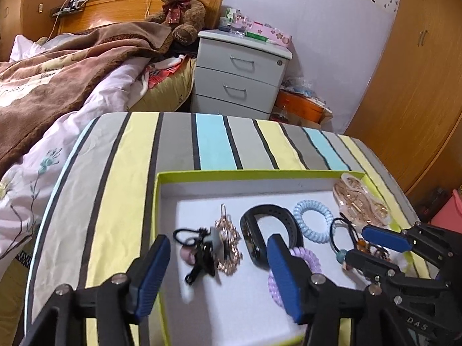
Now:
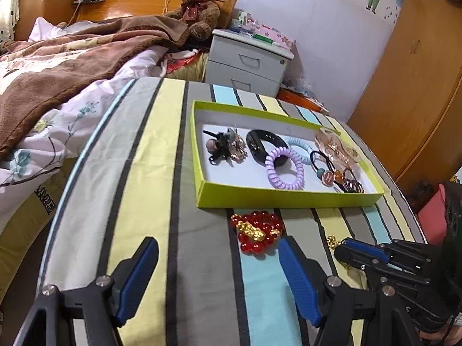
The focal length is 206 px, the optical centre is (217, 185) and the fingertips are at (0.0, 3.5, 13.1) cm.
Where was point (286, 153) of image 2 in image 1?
[299, 244]
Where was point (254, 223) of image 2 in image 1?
out of view
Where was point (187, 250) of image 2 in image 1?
out of view
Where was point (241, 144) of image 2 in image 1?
[233, 240]
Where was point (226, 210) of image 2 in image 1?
out of view
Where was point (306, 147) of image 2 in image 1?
[323, 210]
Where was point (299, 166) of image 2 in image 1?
[316, 257]
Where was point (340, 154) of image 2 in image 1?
[366, 217]
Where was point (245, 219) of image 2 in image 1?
out of view
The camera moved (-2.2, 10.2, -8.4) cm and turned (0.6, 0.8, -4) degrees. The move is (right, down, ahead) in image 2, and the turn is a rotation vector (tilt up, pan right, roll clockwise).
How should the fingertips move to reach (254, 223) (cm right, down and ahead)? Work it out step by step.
Same point in image 1: out of view, so can't triangulate
Estimated depth ≈ 18.0 cm
Right of the camera = (x - centre x) × depth / focal length = (254 - 217) × 18.0 / 206 = 3.2 cm
Down from the camera = (y - centre y) × depth / focal length = (223 - 185) × 18.0 / 206 = 3.3 cm
From the fingertips = (right, down, depth) - fingertips = (3.2, 3.3, 18.0) - (0.0, 3.5, 13.1) = (3.2, -0.2, 4.9) cm
Between the fingers? no
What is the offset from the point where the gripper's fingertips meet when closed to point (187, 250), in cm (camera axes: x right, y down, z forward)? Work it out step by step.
Same point in image 1: out of view, so can't triangulate
Estimated depth ≈ 15.6 cm
Right of the camera ≈ -2.4 cm
Down from the camera ≈ 5.2 cm
From the fingertips = (right, down, depth) - fingertips = (-2.4, 5.2, 15.6) - (0.0, 3.5, 13.1) = (-2.4, 1.7, 2.5) cm
Between the fingers? no
